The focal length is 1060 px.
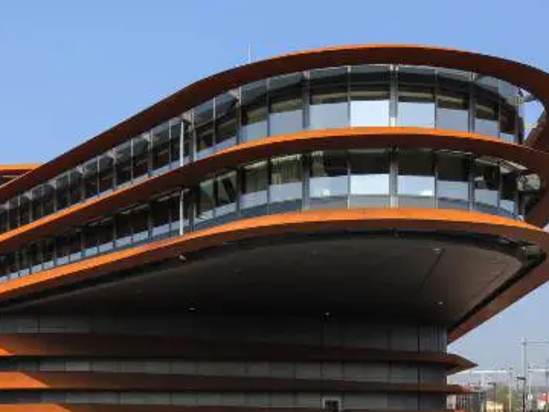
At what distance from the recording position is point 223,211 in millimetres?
38449

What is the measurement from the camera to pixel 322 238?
35.2m

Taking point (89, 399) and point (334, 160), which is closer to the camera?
point (334, 160)

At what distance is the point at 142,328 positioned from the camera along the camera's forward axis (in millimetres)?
50735

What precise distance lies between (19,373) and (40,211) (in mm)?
8151

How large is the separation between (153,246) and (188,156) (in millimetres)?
4286

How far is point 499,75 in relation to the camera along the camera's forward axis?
36.3 m

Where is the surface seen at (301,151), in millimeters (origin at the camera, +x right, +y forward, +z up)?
(901, 35894, 1833)

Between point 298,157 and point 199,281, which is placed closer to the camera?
point 298,157

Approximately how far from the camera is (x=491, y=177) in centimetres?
3742

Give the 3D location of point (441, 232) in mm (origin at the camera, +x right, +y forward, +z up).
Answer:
(5524, 35279, -877)

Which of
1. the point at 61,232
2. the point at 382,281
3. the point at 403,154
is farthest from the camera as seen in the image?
the point at 61,232

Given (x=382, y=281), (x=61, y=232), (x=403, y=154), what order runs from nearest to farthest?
(x=403, y=154) < (x=382, y=281) < (x=61, y=232)

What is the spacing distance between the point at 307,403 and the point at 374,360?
12.5 ft

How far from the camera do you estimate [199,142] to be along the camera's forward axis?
41.3m

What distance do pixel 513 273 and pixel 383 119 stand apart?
47.2 feet

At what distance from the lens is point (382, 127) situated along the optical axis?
35147 mm

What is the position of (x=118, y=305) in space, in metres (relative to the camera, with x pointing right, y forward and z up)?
(-7.23, 49.43, -4.61)

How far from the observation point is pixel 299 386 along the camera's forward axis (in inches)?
1993

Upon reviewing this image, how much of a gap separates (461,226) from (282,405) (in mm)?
19720

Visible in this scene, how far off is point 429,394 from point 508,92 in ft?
69.4

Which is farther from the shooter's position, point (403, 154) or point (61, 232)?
point (61, 232)

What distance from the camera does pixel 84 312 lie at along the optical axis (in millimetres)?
51162
